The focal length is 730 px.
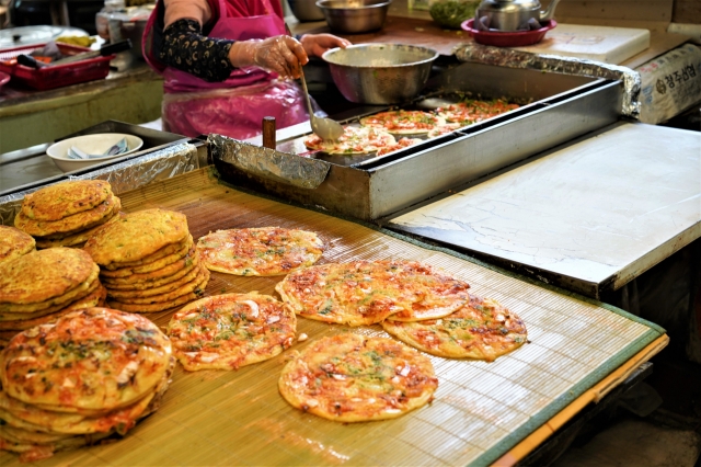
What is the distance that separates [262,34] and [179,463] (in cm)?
314

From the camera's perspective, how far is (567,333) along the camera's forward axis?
2.20 metres

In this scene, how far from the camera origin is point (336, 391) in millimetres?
1975

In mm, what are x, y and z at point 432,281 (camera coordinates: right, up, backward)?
(278, -162, -2484)

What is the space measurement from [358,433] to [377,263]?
0.90 meters

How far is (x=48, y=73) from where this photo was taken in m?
4.98

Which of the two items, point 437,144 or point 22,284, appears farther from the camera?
point 437,144

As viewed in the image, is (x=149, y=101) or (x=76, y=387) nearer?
(x=76, y=387)

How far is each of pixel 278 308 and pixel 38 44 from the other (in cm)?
446

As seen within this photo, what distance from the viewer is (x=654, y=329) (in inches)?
86.0

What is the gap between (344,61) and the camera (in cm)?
459

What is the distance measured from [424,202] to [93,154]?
1.71 meters

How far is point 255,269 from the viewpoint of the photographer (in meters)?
2.66

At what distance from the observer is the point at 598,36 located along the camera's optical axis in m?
4.94

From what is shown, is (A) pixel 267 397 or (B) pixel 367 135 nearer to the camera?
(A) pixel 267 397

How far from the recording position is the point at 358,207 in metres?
3.02

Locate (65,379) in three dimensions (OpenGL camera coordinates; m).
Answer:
(-0.68, -0.35, -1.75)

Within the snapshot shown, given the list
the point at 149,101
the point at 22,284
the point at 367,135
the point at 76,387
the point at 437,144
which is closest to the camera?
the point at 76,387

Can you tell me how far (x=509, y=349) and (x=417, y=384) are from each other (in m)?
0.32

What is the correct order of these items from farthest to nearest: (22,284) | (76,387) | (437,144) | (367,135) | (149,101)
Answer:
(149,101)
(367,135)
(437,144)
(22,284)
(76,387)

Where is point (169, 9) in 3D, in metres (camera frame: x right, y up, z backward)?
(-1.00, 1.24, -4.03)

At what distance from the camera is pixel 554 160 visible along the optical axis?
3.61m

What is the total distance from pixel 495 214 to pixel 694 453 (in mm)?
1449
